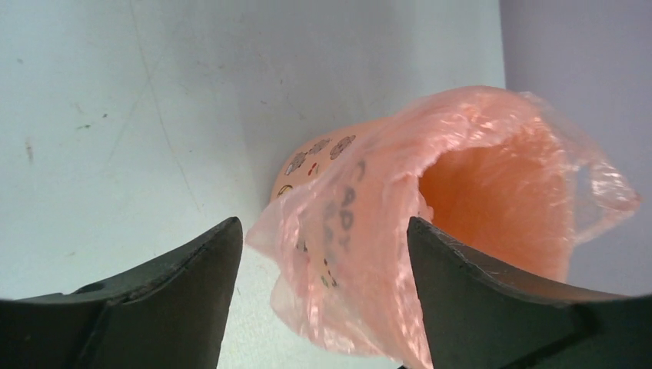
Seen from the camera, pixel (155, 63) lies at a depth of 13.5 inches.
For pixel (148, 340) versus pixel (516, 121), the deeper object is pixel (516, 121).
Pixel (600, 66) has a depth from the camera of 24.3 inches.
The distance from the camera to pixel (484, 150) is 13.4 inches.
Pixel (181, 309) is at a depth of 3.4 inches.
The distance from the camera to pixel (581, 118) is 25.9 inches.
